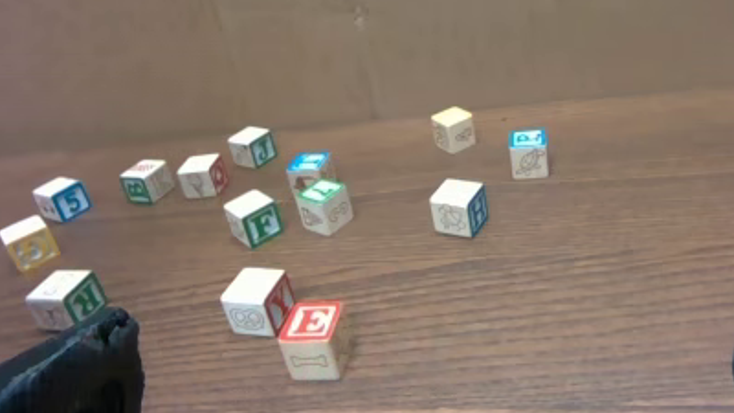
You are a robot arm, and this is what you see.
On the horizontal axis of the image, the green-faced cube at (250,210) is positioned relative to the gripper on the left.
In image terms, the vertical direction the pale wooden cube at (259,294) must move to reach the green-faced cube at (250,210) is up.
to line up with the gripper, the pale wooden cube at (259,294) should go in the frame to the right.
